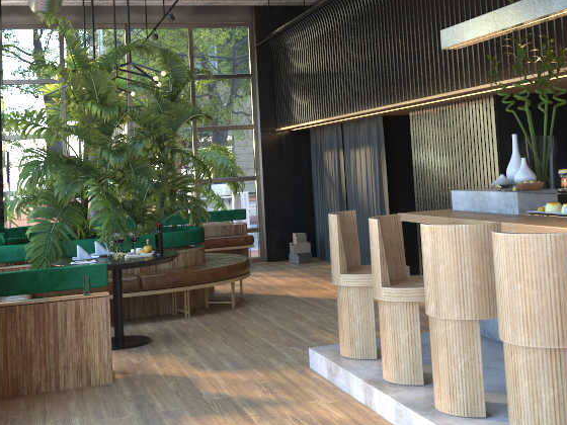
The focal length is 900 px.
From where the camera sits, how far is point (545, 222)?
5.24 meters

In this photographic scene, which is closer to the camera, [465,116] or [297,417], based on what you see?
[297,417]

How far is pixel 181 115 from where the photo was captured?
1021 cm

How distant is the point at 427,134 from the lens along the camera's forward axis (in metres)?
9.94

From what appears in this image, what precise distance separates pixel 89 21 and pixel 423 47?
21.6 feet

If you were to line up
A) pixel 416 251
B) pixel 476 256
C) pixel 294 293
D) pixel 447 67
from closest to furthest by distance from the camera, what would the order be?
pixel 476 256
pixel 447 67
pixel 294 293
pixel 416 251

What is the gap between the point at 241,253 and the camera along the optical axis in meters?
14.2

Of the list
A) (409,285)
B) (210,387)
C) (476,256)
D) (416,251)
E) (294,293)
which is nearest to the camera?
(476,256)

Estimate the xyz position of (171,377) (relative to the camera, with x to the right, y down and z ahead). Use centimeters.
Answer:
(-79, 117, 675)

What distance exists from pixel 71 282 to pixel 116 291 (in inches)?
60.4

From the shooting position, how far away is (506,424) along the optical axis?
452cm

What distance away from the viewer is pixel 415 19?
8790 millimetres

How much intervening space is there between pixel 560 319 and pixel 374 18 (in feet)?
21.6

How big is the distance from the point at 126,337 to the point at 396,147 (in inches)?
180

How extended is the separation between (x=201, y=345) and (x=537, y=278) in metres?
4.48

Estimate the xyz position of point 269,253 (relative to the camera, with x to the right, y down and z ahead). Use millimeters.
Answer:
(-202, 621, 14235)

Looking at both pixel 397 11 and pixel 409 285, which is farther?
pixel 397 11

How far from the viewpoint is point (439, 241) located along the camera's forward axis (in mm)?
4666

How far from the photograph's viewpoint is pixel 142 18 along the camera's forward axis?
1371cm

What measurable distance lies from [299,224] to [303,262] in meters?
0.87

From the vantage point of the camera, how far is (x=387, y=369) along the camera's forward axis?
5.53 m

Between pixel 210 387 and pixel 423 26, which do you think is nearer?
pixel 210 387

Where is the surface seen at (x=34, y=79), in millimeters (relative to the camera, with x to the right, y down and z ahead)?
(-3670, -1973, 13382)
